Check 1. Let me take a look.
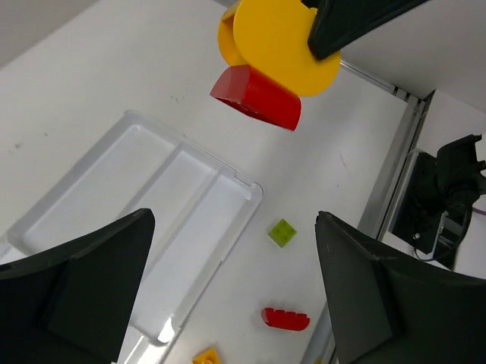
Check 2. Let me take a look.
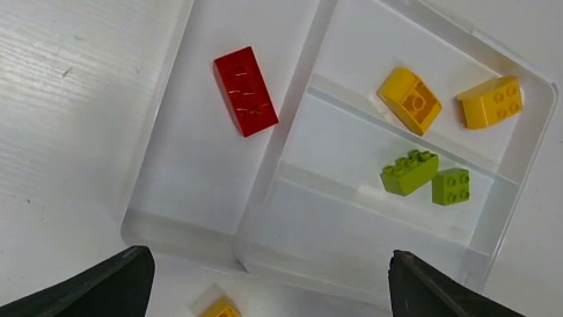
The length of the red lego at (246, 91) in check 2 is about 6.4 cm.
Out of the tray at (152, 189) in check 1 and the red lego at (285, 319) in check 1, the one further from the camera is the tray.
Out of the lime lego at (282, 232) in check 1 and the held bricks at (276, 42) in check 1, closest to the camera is the held bricks.
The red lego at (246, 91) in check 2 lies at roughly 35.8 cm from the camera.
